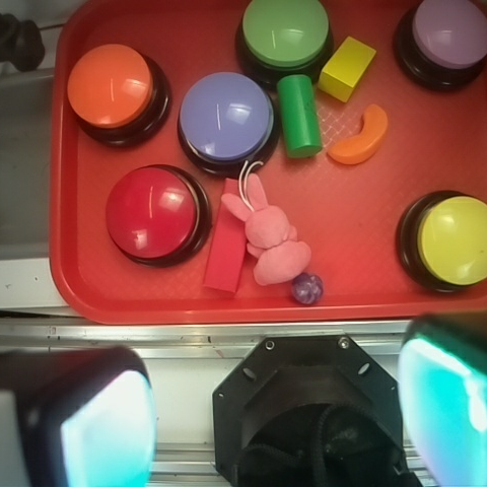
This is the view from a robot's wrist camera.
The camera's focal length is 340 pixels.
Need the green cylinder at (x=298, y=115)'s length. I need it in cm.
about 6.7 centimetres

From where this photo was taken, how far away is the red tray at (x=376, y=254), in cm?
about 29.0 centimetres

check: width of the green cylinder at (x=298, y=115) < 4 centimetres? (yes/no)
yes

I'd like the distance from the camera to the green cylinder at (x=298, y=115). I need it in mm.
about 267 millimetres

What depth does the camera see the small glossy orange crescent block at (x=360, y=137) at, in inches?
about 11.1 inches

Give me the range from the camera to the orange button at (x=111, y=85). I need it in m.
about 0.267 metres

